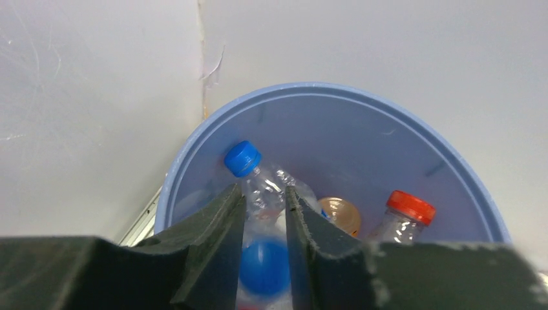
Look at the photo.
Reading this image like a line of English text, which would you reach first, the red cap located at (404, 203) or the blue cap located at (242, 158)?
The blue cap.
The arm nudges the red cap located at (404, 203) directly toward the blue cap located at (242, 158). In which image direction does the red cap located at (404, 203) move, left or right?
Left.
